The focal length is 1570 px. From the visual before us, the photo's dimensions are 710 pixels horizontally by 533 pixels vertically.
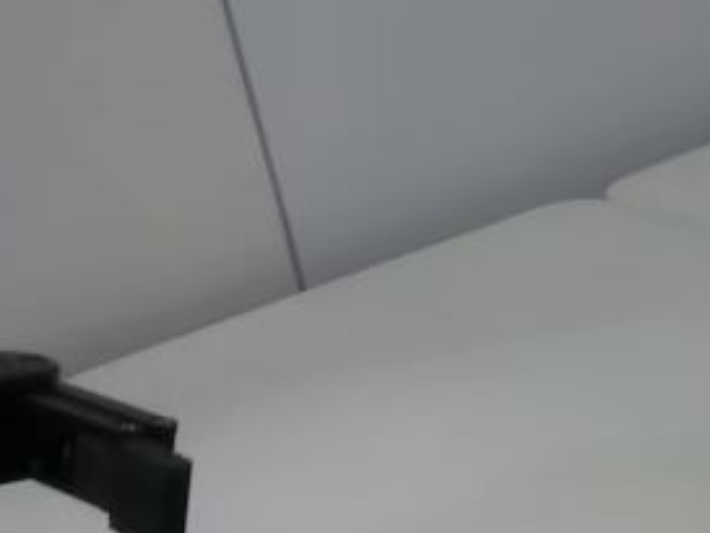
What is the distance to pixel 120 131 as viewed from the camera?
0.88 m

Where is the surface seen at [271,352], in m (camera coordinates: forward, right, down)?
(0.809, -0.043, 0.044)

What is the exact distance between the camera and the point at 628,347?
2.318 ft

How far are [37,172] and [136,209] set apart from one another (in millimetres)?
62

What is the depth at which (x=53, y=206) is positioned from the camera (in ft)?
2.86

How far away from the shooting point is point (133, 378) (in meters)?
0.82

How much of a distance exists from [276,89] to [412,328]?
0.19 metres

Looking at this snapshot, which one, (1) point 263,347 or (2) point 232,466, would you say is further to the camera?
(1) point 263,347

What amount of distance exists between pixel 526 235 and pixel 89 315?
250mm

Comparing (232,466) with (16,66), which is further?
(16,66)

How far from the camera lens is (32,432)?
0.41 meters

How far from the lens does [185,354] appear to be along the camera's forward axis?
2.742ft

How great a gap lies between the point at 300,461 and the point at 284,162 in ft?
0.93

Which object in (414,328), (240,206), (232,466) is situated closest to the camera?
(232,466)

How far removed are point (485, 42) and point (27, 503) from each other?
0.41 meters

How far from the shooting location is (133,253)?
35.28 inches

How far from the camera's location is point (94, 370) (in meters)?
0.85

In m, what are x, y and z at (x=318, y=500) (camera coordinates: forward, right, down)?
(0.634, -0.015, 0.093)

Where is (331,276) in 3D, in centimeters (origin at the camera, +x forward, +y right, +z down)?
(94.0, -1.4, 0.6)

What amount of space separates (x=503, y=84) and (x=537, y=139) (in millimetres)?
42

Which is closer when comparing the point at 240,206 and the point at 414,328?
the point at 414,328

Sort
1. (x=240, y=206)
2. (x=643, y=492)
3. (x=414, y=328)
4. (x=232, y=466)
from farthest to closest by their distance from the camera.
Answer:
(x=240, y=206), (x=414, y=328), (x=232, y=466), (x=643, y=492)

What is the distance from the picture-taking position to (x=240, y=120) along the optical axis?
0.90m
